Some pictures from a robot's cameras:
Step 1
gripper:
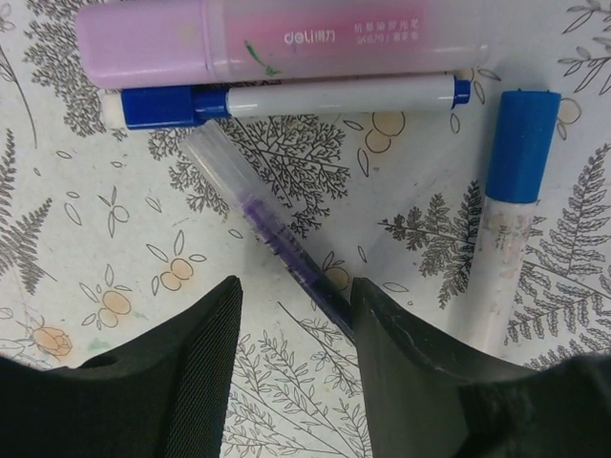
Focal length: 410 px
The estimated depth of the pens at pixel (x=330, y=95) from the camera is 12.5cm.
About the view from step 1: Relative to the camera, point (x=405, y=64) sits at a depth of 11.7cm.
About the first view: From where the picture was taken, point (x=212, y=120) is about 13.7cm away.
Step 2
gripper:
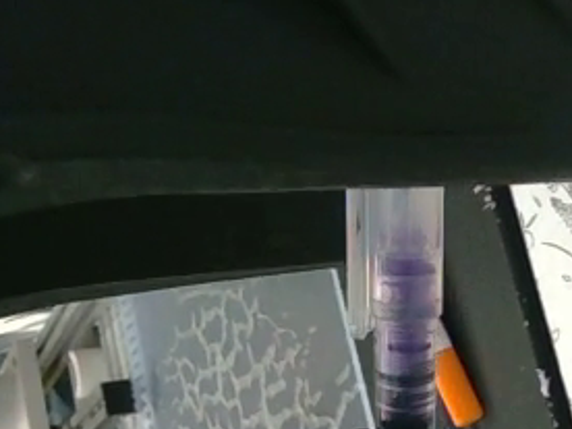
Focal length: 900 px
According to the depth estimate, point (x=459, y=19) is 10.1cm from the camera.
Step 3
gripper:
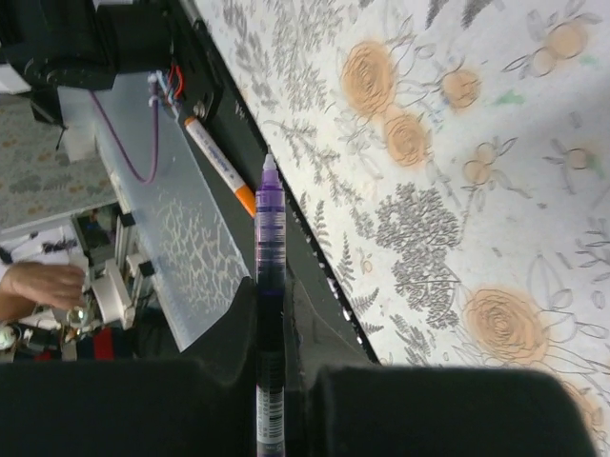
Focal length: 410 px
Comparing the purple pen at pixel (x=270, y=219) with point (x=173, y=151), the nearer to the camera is the purple pen at pixel (x=270, y=219).
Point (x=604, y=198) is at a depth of 15.9cm.
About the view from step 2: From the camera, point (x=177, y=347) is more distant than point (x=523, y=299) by 33.9cm.
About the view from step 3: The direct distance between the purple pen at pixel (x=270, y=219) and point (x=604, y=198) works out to 12.5cm.
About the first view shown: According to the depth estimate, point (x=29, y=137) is 15.1cm from the camera.
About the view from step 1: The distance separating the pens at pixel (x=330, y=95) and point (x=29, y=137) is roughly 11.4cm.
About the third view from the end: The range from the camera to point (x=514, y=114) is 11.6cm.
